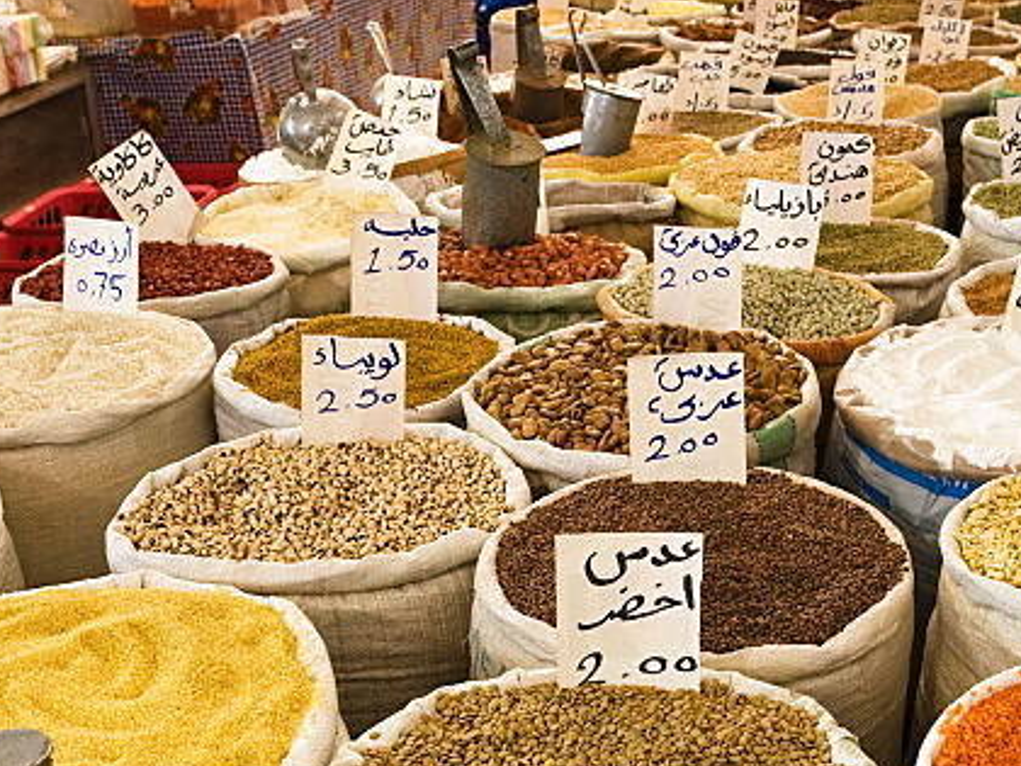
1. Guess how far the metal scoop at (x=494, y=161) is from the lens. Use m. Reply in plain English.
Around 2.88 m.
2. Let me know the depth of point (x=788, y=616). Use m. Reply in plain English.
It's about 1.95 m away.
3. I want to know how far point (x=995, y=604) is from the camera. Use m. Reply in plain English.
Approximately 1.93 m.
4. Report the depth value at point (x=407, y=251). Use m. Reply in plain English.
Roughly 2.67 m from the viewpoint.
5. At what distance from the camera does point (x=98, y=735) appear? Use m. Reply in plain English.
Its depth is about 1.80 m.
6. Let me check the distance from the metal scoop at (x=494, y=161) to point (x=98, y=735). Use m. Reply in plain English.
Around 1.37 m, point to point.
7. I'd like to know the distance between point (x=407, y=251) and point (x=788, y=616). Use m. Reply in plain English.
I get 0.99 m.
